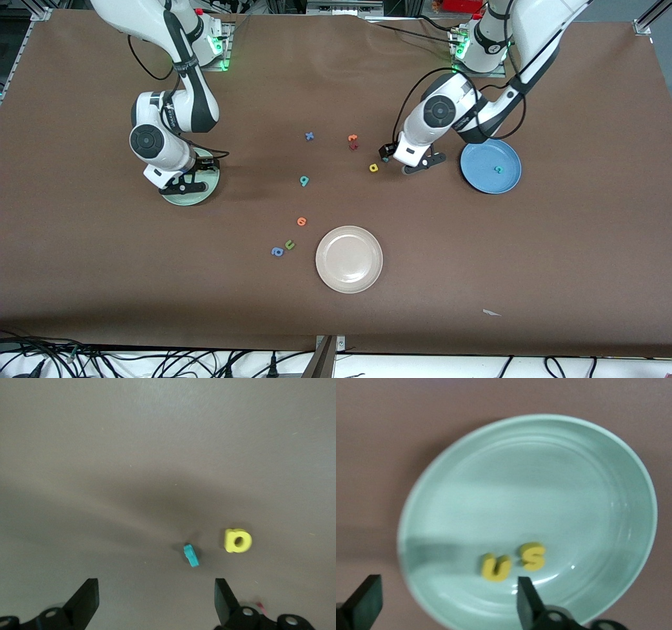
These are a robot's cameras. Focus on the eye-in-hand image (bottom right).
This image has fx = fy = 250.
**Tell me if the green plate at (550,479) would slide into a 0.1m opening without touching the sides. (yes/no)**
no

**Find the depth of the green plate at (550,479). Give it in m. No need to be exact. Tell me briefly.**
Maybe 0.20m.

